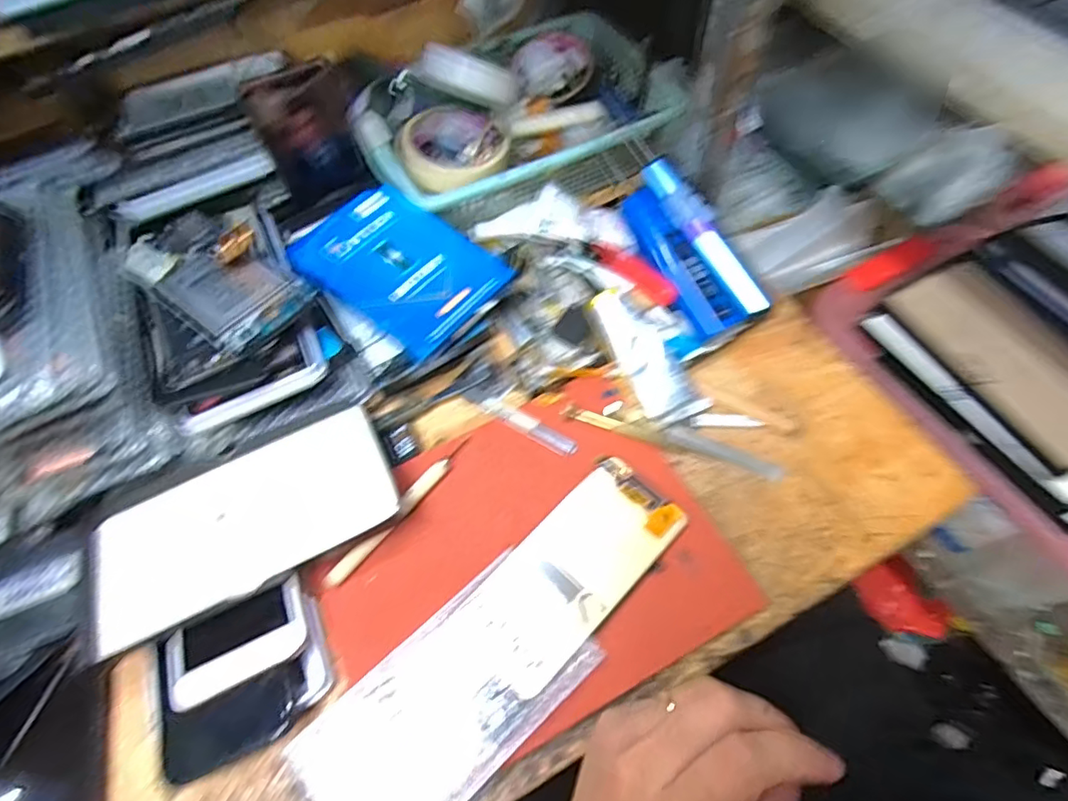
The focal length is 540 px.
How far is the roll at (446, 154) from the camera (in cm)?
48.6
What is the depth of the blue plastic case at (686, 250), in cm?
44.0
